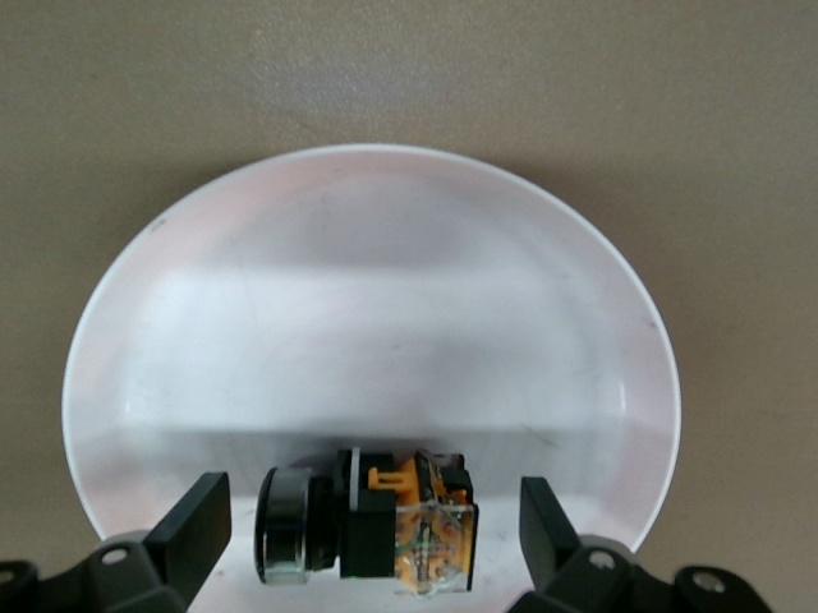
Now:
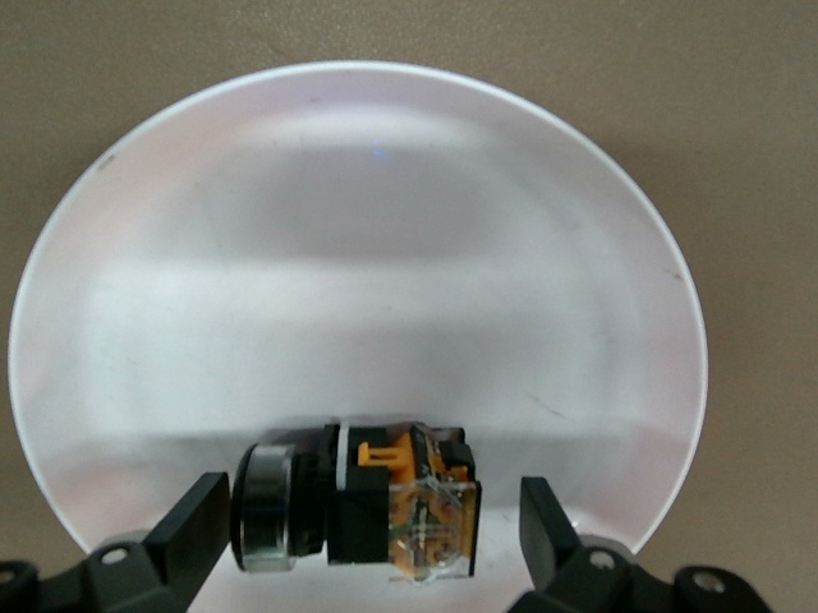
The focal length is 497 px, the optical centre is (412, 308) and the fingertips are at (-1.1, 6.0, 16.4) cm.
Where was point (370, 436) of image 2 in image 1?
[378, 461]
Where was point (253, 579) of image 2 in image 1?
[272, 590]
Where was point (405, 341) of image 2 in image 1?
[408, 366]
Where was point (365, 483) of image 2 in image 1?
[374, 505]
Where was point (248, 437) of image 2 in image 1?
[263, 448]
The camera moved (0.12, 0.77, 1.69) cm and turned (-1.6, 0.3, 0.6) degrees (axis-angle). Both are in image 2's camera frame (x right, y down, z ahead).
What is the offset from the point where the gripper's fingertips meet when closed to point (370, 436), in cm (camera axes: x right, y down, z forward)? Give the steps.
Match in image 1: (378, 461)
Lens distortion: small
Corrected for the turn = (378, 461) rotated by (1.6, -0.3, -0.6) degrees = (377, 446)
Parallax in y = 446 - 436 = 10 px
Pixels from centre = 446 - 308 = 138 px
Depth = (focal length · move down - pixels from centre · move ahead) / parallax = (497 · 0.77 - 138 · 1.69) / 10 = (382.69 - 233.22) / 10 = 149.47 / 10 = 14.9 cm
Right of the camera = (x - centre x) · depth / focal length = (370 - 412) · 14.9 / 497 = -1.3 cm
Down from the camera = (y - centre y) · depth / focal length = (436 - 308) · 14.9 / 497 = 3.8 cm
Offset = (right, down, depth) - fingertips = (-1.3, 3.8, 14.9) - (-1.1, 6.0, 16.4) = (-0.2, -2.2, -1.5) cm
Between the fingers? no
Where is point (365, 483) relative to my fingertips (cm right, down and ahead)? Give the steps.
Match in image 1: (374, 505)
Lens distortion: small
Corrected for the turn = (374, 505) rotated by (1.6, -0.3, -0.6) degrees = (374, 490)
Parallax in x = 374 - 365 = 9 px, too small to triangulate
Depth by eye ≈ 13.2 cm
Right of the camera = (x - centre x) · depth / focal length = (365 - 412) · 13.2 / 497 = -1.2 cm
Down from the camera = (y - centre y) · depth / focal length = (483 - 308) · 13.2 / 497 = 4.6 cm
Offset = (right, down, depth) - fingertips = (-1.2, 4.6, 13.2) - (-1.1, 6.0, 16.4) = (-0.1, -1.4, -3.2) cm
Between the fingers? maybe
